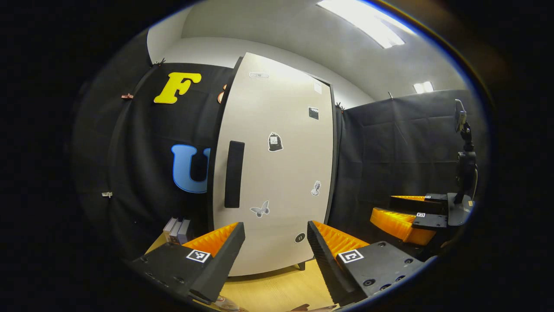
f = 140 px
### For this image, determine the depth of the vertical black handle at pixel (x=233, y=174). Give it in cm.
About 33.0 cm.

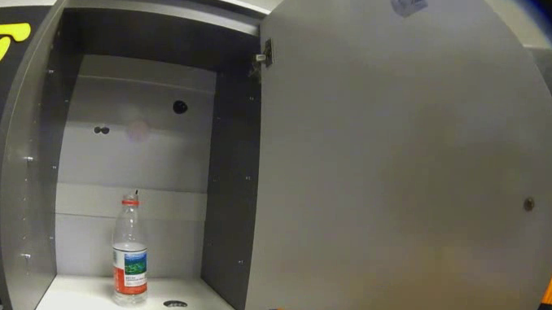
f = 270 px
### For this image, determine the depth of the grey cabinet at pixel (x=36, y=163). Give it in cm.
About 28.3 cm.

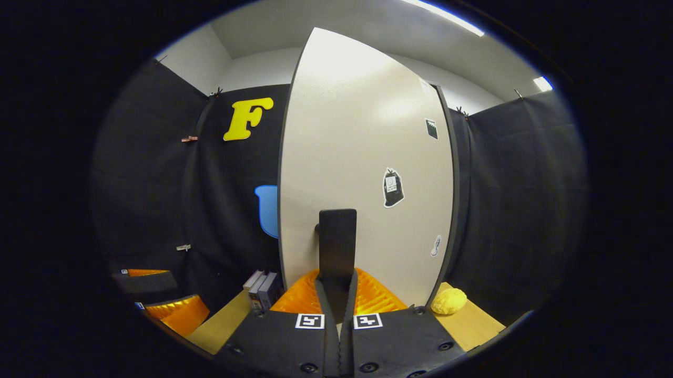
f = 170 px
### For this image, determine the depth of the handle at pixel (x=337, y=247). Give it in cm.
About 12.9 cm.

